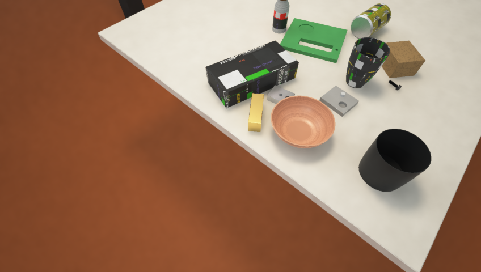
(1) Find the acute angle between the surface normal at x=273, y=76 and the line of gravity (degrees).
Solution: 89
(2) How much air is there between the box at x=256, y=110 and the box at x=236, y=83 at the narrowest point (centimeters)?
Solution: 1.6
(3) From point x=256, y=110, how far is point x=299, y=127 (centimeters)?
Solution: 11.6
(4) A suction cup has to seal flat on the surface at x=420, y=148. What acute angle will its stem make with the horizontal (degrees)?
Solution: 0
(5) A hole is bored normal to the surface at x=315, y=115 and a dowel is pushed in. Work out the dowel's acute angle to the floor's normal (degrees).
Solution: 47
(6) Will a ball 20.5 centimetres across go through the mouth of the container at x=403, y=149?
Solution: No.
